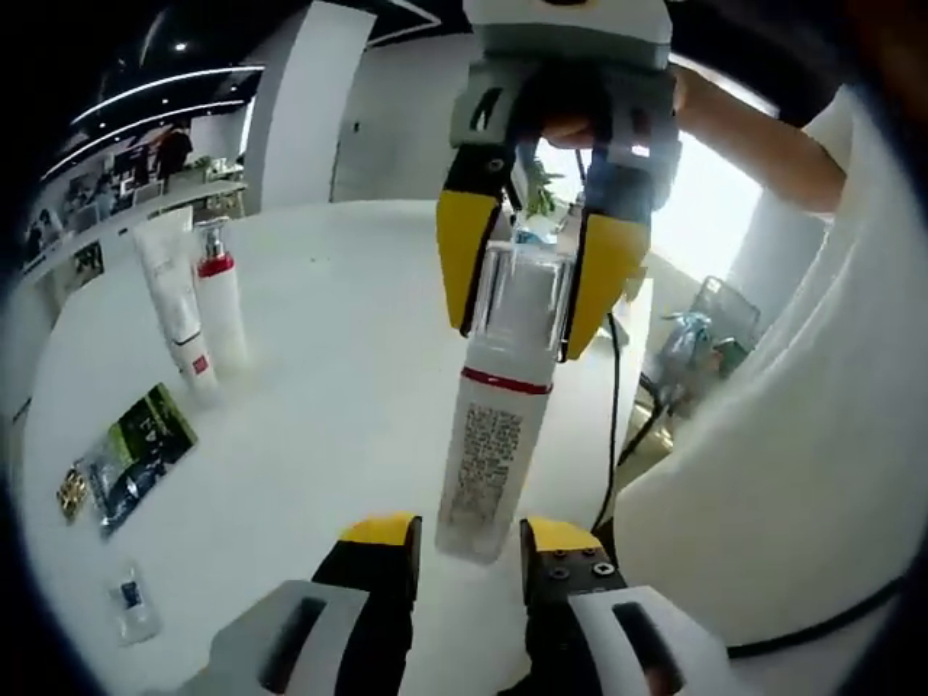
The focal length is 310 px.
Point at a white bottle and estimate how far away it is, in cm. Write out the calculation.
Pixel: (514, 347)
Edge pixels: (458, 394), (543, 411)
Span in the image = √((543 − 458)² + (411 − 394)²) = 87 px
Real span ≈ 2.6 cm
Depth = focal length × real span / span in the image = 310 × 2.6 / 87 = 9.3 cm
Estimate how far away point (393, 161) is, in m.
2.419
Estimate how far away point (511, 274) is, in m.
0.088
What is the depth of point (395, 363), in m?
0.345
